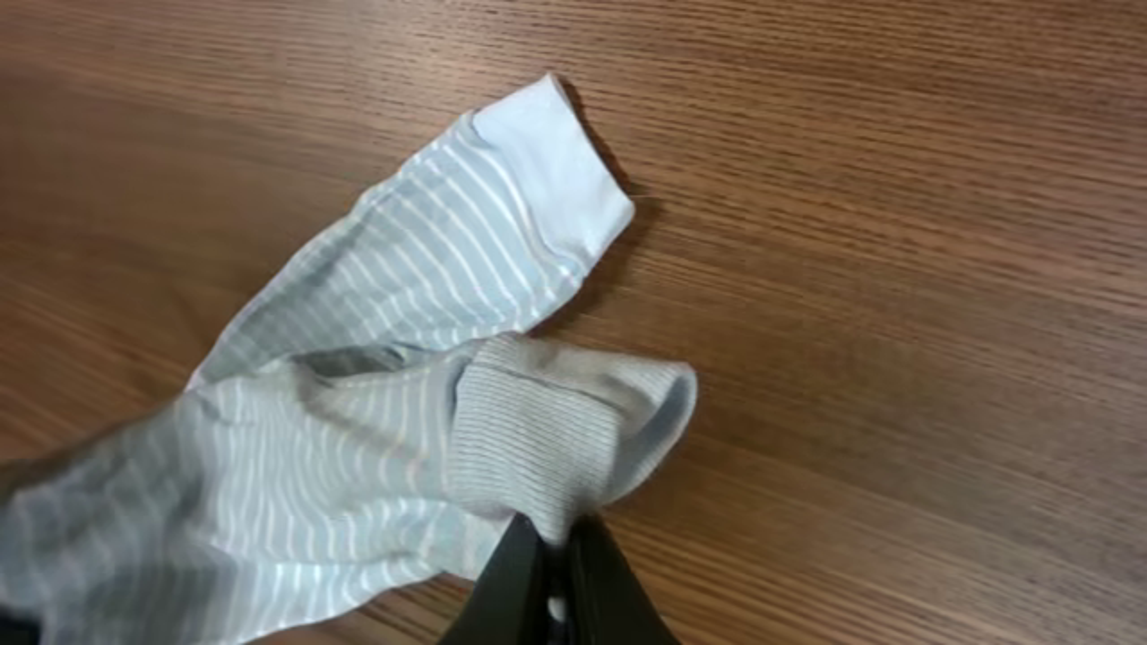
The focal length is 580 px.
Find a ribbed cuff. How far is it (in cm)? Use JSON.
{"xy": [579, 205], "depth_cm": 21.2}
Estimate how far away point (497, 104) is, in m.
0.217
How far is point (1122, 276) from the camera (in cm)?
17.3
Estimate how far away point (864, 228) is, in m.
0.192
